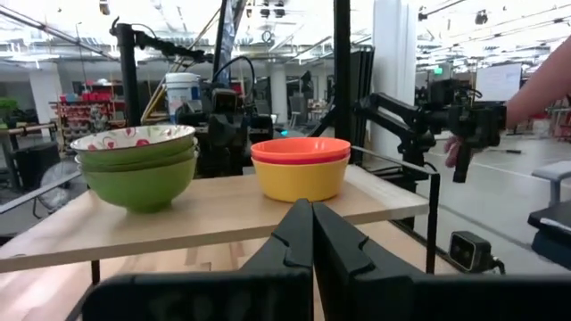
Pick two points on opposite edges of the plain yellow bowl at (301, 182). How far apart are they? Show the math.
Real size ~ 9.8 cm
Edges: (259, 180), (343, 179)
Size in the image = sqrt((343 - 259)**2 + (180 - 179)**2) = 84 px
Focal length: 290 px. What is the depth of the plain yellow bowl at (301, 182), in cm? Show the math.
Depth = focal length * real size / size in the image = 290 * 9.8 / 84 = 33.8 cm
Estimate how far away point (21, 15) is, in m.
3.445
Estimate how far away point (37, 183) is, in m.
3.017
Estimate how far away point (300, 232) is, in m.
0.077
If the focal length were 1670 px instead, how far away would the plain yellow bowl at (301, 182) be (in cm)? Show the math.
Depth = focal length * real size / size in the image = 1670 * 9.8 / 84 = 194.8 cm
